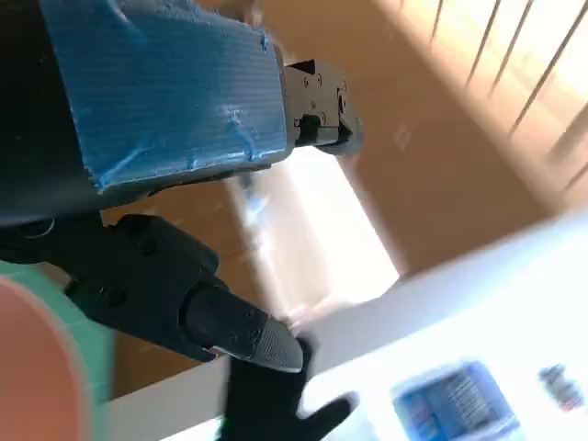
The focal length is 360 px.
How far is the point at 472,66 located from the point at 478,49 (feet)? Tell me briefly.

About 0.5 feet.

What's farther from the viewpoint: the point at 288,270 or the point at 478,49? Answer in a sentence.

The point at 478,49 sits farther back.

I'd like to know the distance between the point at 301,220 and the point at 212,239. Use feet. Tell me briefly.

Around 1.9 feet.

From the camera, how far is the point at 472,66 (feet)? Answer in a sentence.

That's 8.7 feet.

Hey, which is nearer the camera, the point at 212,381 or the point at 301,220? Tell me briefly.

The point at 212,381, it seems.

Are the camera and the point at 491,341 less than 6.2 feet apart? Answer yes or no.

Yes

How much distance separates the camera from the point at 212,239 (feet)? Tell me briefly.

Around 6.4 feet.

